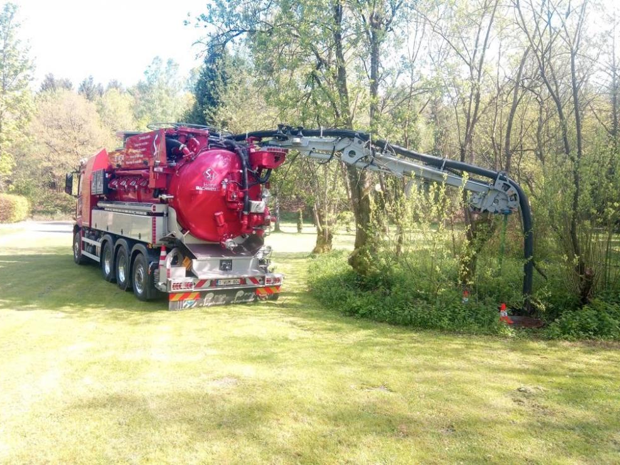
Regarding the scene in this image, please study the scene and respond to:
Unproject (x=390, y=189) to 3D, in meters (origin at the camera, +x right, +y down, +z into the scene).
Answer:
(1.81, -0.96, 10.56)

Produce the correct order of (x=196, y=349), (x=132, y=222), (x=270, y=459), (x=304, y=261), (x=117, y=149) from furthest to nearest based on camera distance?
1. (x=304, y=261)
2. (x=117, y=149)
3. (x=132, y=222)
4. (x=196, y=349)
5. (x=270, y=459)

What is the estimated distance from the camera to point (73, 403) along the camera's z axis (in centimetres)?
437

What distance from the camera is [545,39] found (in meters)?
11.6

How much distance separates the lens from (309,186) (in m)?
19.2

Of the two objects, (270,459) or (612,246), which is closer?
(270,459)

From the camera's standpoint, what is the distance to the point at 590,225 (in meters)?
7.28

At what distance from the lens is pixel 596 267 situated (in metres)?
7.30

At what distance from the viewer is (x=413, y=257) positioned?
319 inches

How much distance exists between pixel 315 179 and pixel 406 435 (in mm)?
14326

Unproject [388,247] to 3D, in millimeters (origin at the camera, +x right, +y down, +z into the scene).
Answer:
(1454, 280, 8705)

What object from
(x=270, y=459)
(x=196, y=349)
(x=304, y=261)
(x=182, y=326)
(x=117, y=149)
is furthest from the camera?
(x=304, y=261)

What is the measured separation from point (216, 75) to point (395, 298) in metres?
29.3

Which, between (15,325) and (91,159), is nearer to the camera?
(15,325)

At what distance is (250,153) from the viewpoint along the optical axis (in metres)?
8.83

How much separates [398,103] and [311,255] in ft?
26.3

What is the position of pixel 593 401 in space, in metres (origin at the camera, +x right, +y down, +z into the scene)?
(2.78, 1.66, 4.57)

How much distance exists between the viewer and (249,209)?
8655 millimetres

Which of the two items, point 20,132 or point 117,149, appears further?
point 20,132

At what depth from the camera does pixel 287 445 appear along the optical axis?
367 centimetres

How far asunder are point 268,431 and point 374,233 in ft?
18.8

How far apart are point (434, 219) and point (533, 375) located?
125 inches

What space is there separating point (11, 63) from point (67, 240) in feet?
27.1
